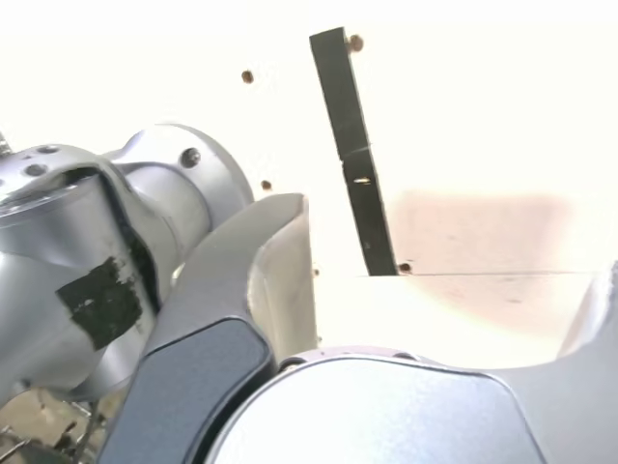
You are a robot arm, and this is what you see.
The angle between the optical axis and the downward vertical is 36 deg.
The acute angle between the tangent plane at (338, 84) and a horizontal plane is 0 deg.
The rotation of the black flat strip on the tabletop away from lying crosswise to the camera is 73 deg.
